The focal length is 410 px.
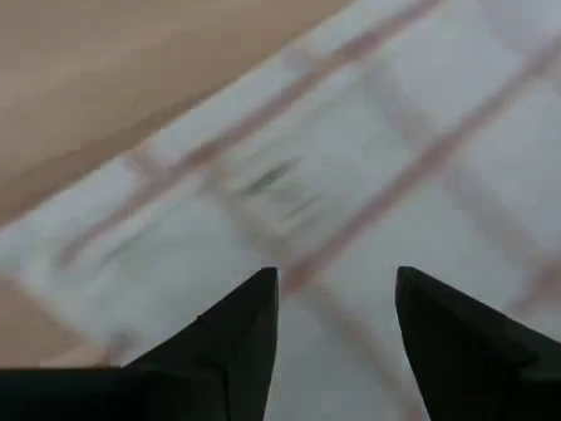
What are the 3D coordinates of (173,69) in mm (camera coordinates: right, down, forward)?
(-39, -51, 152)

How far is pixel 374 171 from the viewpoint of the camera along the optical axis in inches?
5.82

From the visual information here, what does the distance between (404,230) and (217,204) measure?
67 millimetres

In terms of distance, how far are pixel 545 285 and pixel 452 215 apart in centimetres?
4.3

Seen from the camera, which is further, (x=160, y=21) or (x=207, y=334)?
(x=160, y=21)

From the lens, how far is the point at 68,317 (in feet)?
0.429

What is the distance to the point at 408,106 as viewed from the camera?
0.154 m

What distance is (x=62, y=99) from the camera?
0.147m

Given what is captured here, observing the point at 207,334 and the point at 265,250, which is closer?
the point at 207,334

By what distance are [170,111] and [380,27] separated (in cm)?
8.9

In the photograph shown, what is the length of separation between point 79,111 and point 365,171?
0.338ft

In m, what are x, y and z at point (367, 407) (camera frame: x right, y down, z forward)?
(0.028, 0.064, 0.128)

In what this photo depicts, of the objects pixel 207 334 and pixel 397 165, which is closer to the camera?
pixel 207 334

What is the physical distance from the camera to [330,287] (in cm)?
13.7

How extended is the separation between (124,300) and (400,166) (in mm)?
106

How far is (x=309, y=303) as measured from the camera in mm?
135

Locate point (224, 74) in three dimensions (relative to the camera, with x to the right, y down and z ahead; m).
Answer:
(-0.021, -0.050, 0.152)

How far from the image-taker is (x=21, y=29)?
15.2 cm

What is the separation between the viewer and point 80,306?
13.2 cm

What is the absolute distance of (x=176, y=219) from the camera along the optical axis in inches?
5.53

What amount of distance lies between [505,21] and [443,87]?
4.4cm
